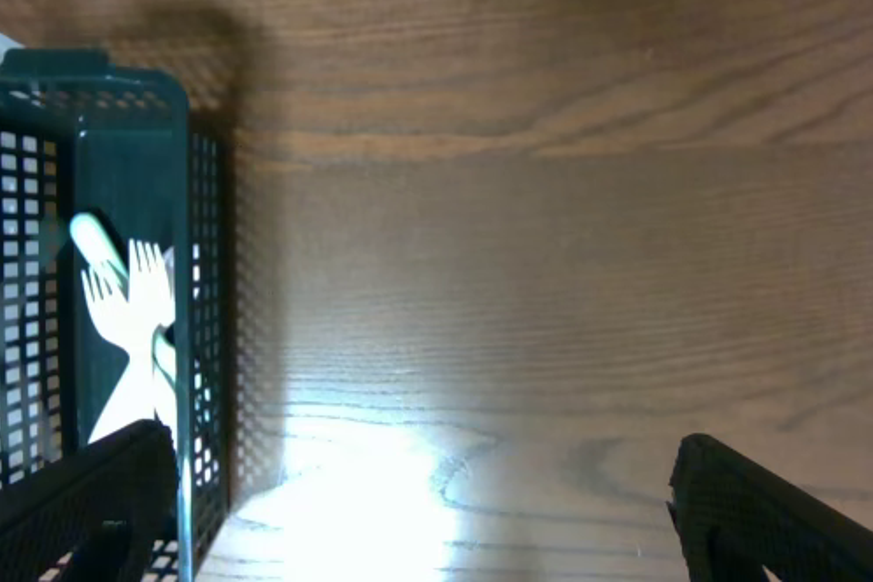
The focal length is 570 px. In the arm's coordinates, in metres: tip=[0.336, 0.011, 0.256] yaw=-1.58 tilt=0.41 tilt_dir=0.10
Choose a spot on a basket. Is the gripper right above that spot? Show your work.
Basket: at (70, 141)
Where the gripper would land: (442, 310)
Gap right in the picture ≈ -0.239 m
Gap up in the picture ≈ 0.108 m
Picture right, in the arm's axes = (cos(yaw), sin(yaw)) = (cos(-1.58), sin(-1.58)) = (-0.009, -1.000)
Picture up, in the arm's axes = (-sin(yaw), cos(yaw)) = (1.000, -0.009)
Move = gap right × picture right + gap up × picture up = -0.239 × (-0.009, -1.000) + 0.108 × (1.000, -0.009) = (0.110, 0.238) m
Goal = tip + move = (0.336, 0.011) + (0.110, 0.238) = (0.446, 0.249) m
Distance to move = √(0.110² + 0.238²) = 0.262 m
Lined up (within 0.02 m)? 0.262 ≥ 0.02, so no
